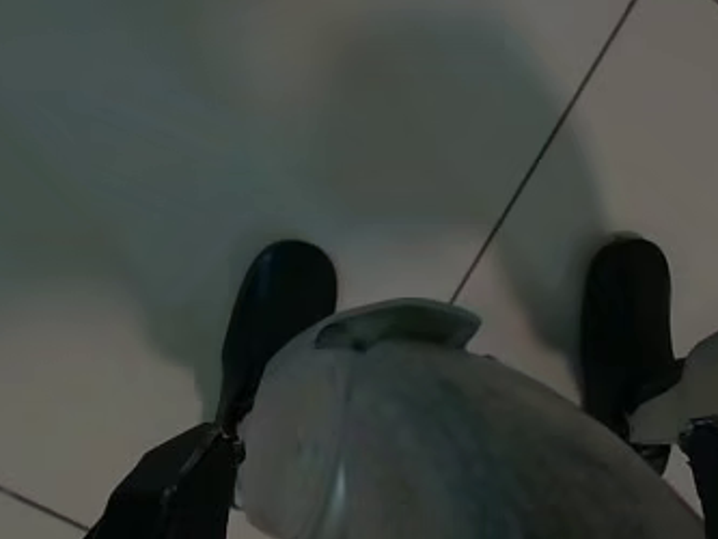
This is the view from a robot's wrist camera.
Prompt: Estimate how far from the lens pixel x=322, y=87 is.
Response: Somewhere near 59.6 centimeters.

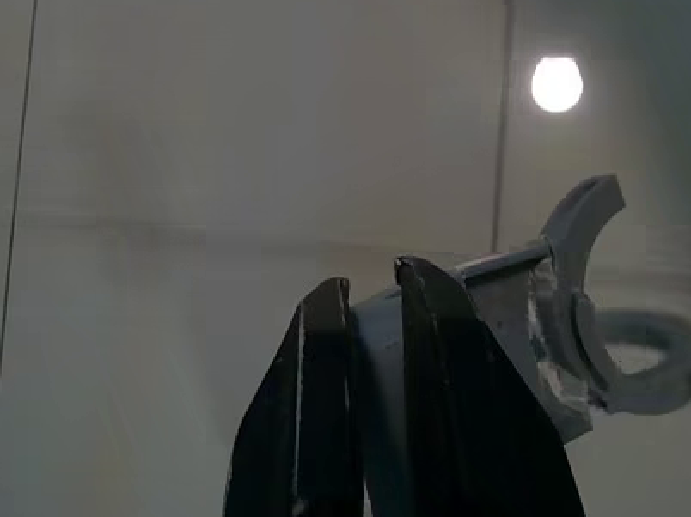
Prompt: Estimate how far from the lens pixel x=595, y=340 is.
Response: Somewhere near 12.3 centimeters.

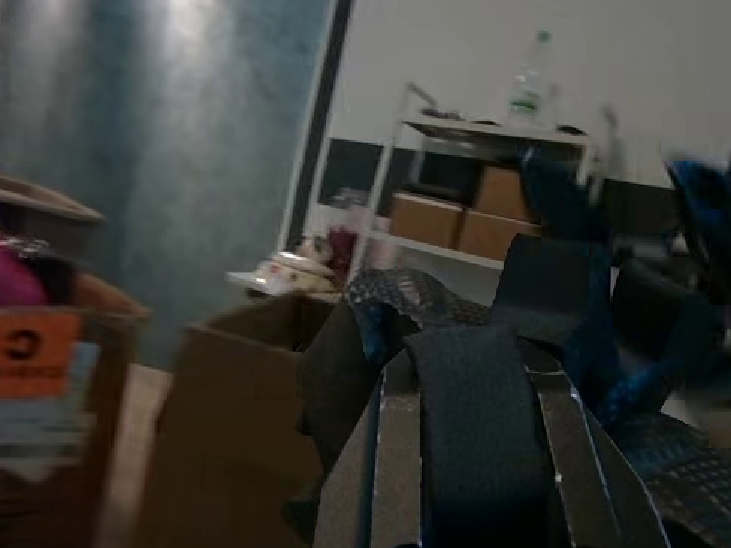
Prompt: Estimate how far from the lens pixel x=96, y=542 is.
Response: Somewhere near 46.7 centimeters.

